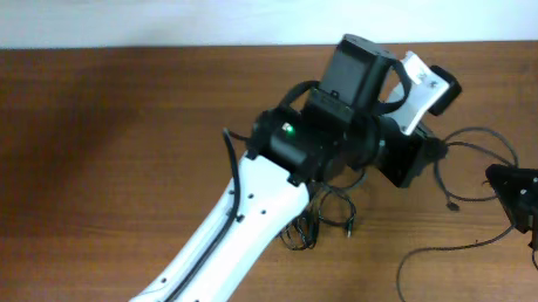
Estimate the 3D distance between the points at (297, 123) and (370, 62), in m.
0.091
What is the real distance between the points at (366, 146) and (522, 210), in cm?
18.9
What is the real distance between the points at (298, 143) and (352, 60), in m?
0.095
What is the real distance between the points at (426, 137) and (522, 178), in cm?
14.9
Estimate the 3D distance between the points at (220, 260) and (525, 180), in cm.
39.1
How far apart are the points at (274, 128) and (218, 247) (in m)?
0.118
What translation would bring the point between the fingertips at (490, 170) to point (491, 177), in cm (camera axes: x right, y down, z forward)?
-0.2, 0.9, -1.1
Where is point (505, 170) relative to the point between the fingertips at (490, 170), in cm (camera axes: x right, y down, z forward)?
1.5, 0.1, -1.4
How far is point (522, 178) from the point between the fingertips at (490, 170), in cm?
4.1
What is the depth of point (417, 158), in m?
0.580
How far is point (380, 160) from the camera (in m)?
0.590
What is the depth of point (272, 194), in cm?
45.8
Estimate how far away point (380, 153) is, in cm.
58.0
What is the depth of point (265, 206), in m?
0.456
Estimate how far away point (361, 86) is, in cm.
50.8
